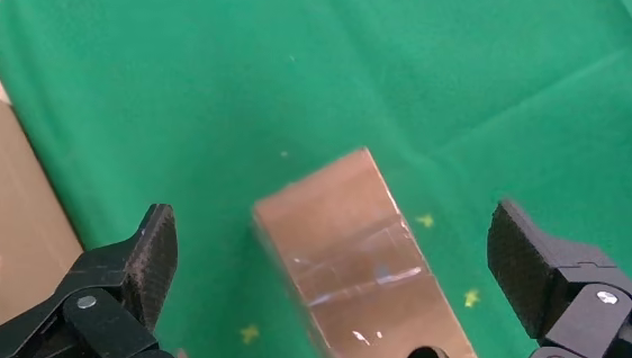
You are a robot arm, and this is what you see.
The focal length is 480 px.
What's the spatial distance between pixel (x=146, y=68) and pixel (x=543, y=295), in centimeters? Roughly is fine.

23cm.

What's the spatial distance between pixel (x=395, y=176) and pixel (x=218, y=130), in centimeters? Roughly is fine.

11cm.

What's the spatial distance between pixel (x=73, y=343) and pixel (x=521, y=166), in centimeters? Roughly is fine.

26cm.

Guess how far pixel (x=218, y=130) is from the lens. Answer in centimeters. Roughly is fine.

28cm.

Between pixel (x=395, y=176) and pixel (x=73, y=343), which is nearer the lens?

Pixel (x=73, y=343).

